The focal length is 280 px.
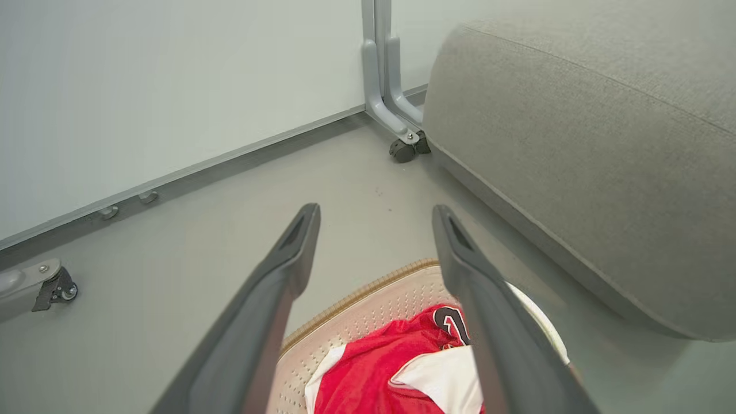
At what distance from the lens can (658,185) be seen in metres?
0.280

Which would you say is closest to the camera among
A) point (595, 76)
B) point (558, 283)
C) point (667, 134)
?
point (667, 134)

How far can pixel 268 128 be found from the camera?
0.661 metres

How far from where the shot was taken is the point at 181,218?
0.614 m

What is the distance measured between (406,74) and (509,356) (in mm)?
819

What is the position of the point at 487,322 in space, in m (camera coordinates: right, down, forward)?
(0.027, 0.029, 0.065)

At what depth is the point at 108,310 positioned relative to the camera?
0.477 m

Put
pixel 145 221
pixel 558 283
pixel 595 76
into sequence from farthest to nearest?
pixel 145 221 → pixel 558 283 → pixel 595 76

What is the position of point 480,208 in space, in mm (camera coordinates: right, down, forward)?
(238, 24, 601)

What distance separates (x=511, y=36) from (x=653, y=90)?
0.189 m

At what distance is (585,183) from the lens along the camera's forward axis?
0.340 meters

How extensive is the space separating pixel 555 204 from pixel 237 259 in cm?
54.7

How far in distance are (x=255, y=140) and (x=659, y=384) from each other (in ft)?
2.767

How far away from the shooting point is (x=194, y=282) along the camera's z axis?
51.0 centimetres

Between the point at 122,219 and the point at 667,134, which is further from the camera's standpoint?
the point at 122,219

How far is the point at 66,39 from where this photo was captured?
391 mm

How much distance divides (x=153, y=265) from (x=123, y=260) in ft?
0.233

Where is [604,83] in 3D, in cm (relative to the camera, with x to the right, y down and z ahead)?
(26.6, -12.9, 30.9)

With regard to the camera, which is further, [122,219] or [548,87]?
[122,219]

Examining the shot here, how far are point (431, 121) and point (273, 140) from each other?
0.380m

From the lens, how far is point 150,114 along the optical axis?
1.685 ft

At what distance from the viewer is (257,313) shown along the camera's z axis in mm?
63

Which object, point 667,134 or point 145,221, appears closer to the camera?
point 667,134
